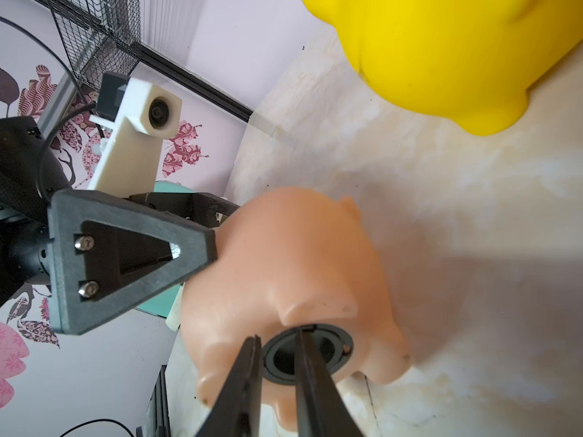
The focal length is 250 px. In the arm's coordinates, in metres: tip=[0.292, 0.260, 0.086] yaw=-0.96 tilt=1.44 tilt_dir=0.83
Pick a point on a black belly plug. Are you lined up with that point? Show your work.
Black belly plug: pixel (340, 351)
Going straight down, the gripper lands at: (332, 364)
Offset right in the image ≈ 0.006 m
Offset up in the image ≈ 0.003 m
Image right, in the arm's axes = (cos(yaw), sin(yaw)) = (cos(-0.96), sin(-0.96)) = (0.574, -0.819)
Image up, in the arm's axes = (-sin(yaw), cos(yaw)) = (0.819, 0.574)
Move = offset right × image right + offset up × image up = 0.006 × (0.574, -0.819) + 0.003 × (0.819, 0.574) = (0.006, -0.003) m
Target = tip + move = (0.292, 0.260) + (0.006, -0.003) = (0.298, 0.257) m
Length of the move = √(0.006² + (-0.003)²) = 0.007 m
Lined up (within 0.02 m)? 0.007 < 0.02, so yes
